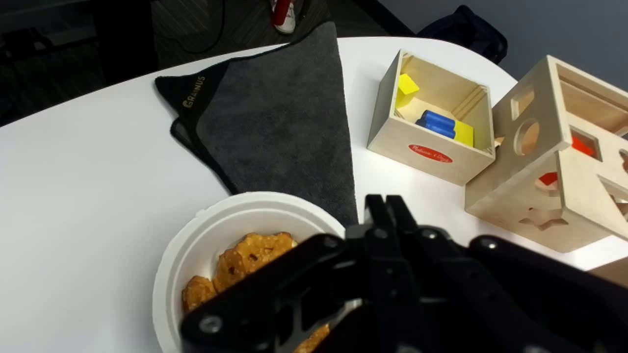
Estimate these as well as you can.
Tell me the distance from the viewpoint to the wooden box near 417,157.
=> Maybe 42.4 cm.
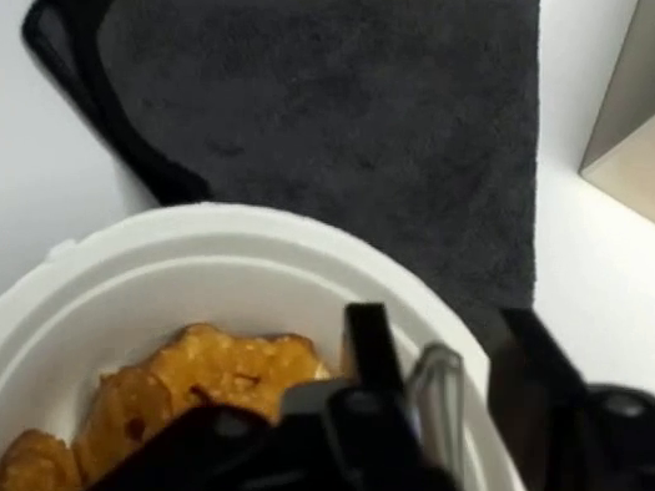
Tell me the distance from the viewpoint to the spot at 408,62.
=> Maybe 35.2 cm.
